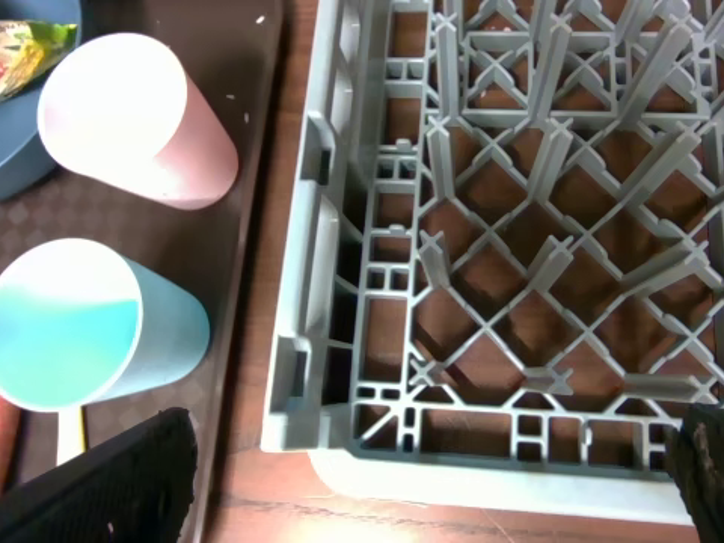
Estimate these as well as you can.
Tell me how far the end effector's fingertips are from the white-pink cup at column 131, row 130. Give it in m. A rough figure will do. Format: JSON
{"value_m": 0.26}

